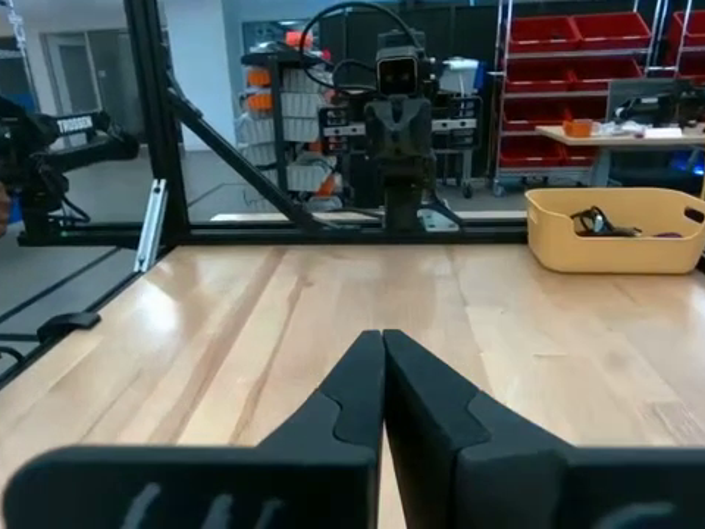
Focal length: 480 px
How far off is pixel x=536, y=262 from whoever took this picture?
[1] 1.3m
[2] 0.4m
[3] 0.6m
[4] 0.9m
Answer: 3
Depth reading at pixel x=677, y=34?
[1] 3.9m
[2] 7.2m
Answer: 1
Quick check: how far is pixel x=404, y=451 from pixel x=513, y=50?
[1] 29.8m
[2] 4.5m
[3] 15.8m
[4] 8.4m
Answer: 2
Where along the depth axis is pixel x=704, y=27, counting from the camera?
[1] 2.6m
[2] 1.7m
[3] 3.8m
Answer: 3
